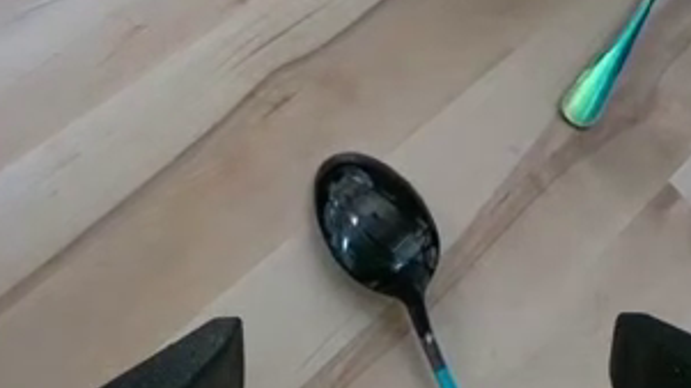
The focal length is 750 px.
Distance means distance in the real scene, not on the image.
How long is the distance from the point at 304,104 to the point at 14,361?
0.143m

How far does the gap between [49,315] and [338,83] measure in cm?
14.3

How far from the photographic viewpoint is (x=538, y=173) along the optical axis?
31.1 cm

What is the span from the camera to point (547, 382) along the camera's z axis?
0.279 m

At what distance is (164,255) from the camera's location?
272 millimetres

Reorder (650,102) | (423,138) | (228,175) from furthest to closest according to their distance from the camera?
(650,102) → (423,138) → (228,175)

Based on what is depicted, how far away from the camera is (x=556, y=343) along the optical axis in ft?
0.937

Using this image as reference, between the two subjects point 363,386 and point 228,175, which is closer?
point 363,386

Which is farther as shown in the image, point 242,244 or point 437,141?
point 437,141

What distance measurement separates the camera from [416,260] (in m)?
0.271

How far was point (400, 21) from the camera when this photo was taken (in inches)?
12.88

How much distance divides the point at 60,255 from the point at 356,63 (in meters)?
0.140

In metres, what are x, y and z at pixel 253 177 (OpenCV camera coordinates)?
(-0.035, -0.006, 0.289)

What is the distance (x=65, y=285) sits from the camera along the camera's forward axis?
26.2 centimetres

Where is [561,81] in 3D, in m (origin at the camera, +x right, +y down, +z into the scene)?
(0.096, -0.050, 0.331)

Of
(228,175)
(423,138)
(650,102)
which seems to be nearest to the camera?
(228,175)

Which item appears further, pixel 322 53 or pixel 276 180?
pixel 322 53

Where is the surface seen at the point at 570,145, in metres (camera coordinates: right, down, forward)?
(0.097, -0.021, 0.319)

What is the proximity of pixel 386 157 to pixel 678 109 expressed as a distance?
141mm

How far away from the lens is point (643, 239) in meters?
0.309

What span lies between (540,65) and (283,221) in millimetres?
138

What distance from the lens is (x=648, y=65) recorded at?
1.124ft

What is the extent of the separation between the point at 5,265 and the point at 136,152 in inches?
2.41
